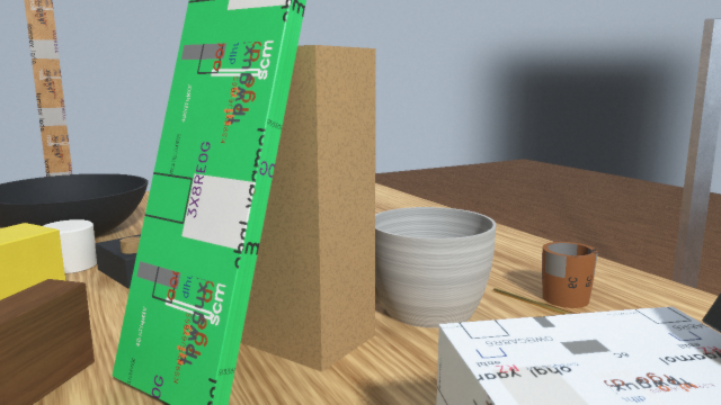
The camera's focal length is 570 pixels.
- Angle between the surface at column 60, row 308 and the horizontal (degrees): 90
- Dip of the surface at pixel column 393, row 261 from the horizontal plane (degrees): 86
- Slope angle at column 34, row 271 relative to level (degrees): 90
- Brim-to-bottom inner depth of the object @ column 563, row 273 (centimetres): 3.3
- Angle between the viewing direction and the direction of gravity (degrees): 77
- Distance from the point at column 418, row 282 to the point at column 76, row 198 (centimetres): 48.7
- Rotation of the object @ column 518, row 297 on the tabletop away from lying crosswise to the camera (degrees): 48
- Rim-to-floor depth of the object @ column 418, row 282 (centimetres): 6.2
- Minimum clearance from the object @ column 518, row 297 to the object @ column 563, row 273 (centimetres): 0.8
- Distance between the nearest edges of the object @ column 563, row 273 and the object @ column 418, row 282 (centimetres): 4.5
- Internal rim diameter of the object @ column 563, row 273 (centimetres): 3.1
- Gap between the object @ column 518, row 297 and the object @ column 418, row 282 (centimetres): 2.9
